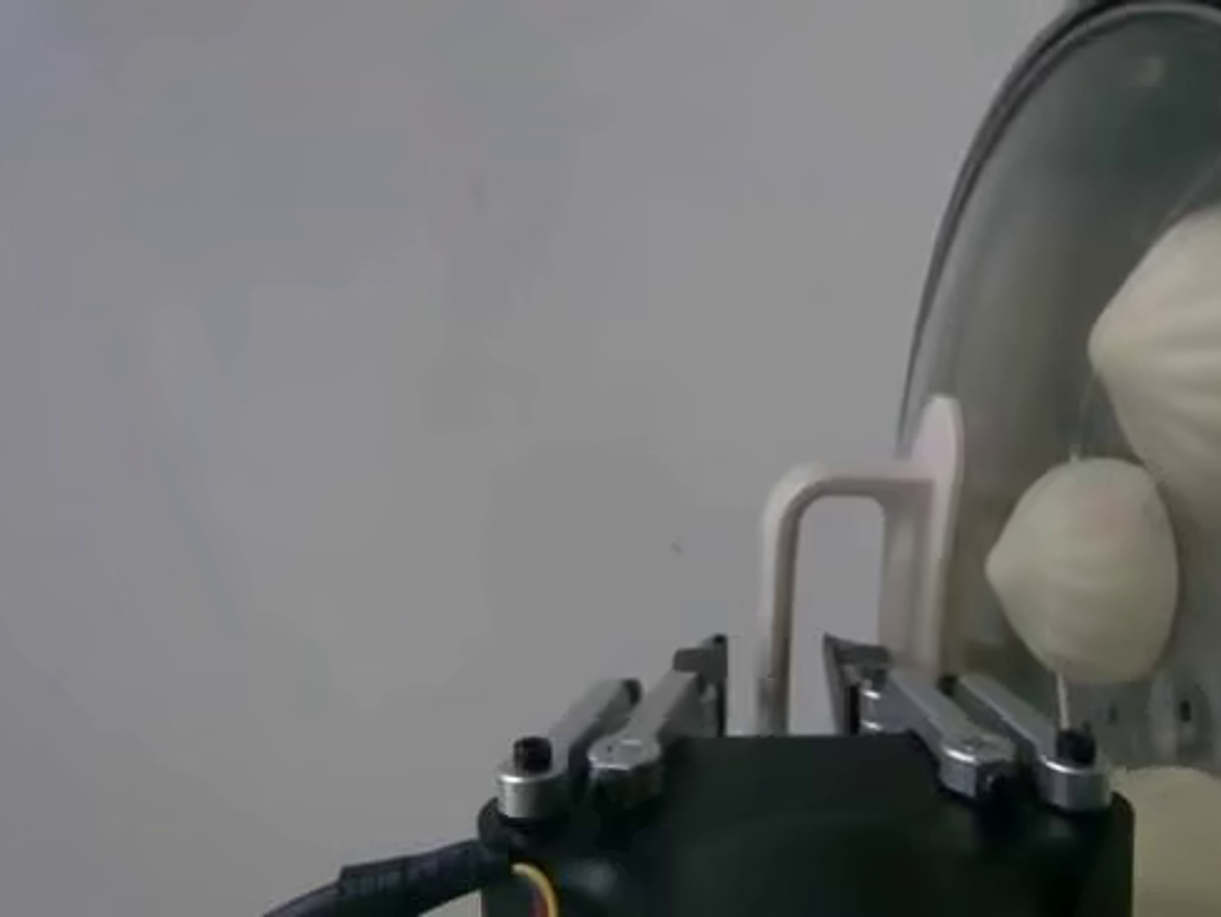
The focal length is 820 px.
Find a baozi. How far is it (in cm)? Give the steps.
Location: (1085, 549)
Opposite edges: (1081, 462), (1081, 681)
Size in the image = 681 − 462 = 219 px
Real size ≈ 7.3 cm
Depth = focal length × real size ÷ size in the image = 820 × 7.3 ÷ 219 = 27.3 cm
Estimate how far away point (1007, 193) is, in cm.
24.7
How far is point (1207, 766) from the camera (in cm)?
24.0
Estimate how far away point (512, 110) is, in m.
0.51
